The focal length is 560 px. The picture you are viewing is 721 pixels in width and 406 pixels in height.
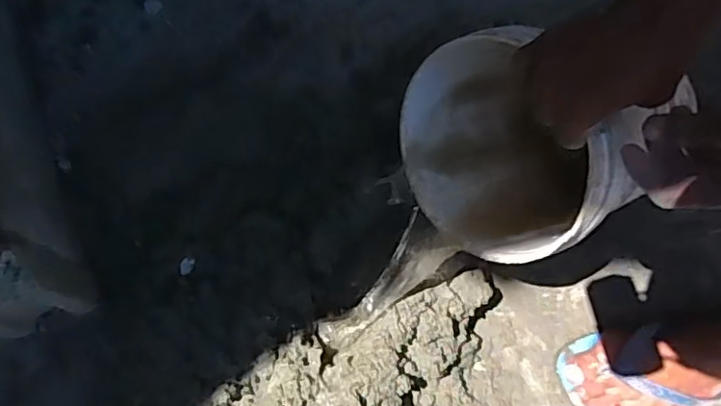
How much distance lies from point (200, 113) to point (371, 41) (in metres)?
0.253

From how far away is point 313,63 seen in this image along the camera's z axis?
758 millimetres

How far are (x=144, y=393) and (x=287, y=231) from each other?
23.7cm

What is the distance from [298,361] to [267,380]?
2.08 inches

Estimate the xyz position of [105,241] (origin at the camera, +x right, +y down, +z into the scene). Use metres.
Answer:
(-0.322, 0.048, 0.678)

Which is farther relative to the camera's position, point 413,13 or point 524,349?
point 413,13

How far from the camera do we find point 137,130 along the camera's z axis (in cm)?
71.1

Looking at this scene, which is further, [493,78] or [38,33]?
[38,33]

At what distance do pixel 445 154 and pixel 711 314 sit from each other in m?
0.377

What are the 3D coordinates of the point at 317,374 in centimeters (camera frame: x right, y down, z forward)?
(-4.5, 17.1, 57.1)

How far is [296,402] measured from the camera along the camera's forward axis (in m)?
0.563

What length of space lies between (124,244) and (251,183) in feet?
0.581

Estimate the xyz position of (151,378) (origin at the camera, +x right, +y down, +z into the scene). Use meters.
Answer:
(-0.231, 0.193, 0.606)

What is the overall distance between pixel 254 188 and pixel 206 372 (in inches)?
8.53

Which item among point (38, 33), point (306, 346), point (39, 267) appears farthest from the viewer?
point (38, 33)

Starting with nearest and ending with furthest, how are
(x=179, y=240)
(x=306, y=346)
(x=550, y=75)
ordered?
(x=550, y=75), (x=306, y=346), (x=179, y=240)

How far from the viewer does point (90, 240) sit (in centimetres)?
68.0

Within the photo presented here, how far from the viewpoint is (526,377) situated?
669 mm

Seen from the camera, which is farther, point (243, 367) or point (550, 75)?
point (243, 367)

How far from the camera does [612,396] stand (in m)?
0.644

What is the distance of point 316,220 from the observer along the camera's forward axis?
2.152ft

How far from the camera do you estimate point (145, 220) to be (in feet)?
2.218

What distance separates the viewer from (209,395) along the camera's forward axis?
612 mm
